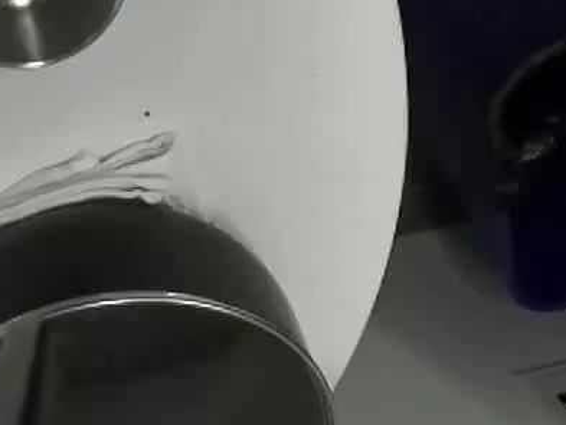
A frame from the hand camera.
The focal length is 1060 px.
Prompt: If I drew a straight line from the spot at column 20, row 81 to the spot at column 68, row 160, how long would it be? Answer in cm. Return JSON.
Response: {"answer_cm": 5.5}

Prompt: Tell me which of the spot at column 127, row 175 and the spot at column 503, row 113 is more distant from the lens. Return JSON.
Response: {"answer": "spot at column 503, row 113"}

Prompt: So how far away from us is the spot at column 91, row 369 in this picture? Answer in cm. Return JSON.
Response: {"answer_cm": 58.9}

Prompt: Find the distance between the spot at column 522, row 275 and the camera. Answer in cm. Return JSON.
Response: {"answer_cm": 117.2}

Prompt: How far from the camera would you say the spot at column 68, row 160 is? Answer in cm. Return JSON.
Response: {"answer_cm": 58.5}

